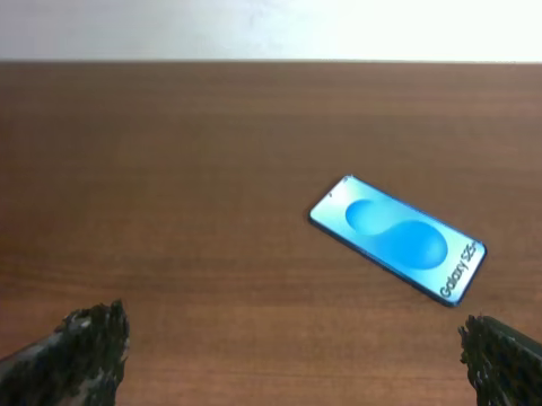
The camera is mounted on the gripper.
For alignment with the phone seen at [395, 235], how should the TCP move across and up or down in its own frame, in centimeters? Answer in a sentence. Aligning the claw with the phone seen at [395, 235] in the gripper's own frame takes 8.9 centimeters to the right and 10.8 centimeters down.
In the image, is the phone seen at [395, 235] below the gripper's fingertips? No.
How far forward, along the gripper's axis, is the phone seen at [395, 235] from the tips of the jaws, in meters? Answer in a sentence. Counting only the direction the gripper points, the phone seen at [395, 235] is ahead of the jaw tips by 0.230 meters.
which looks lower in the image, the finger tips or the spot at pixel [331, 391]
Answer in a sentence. The spot at pixel [331, 391] is lower in the image.
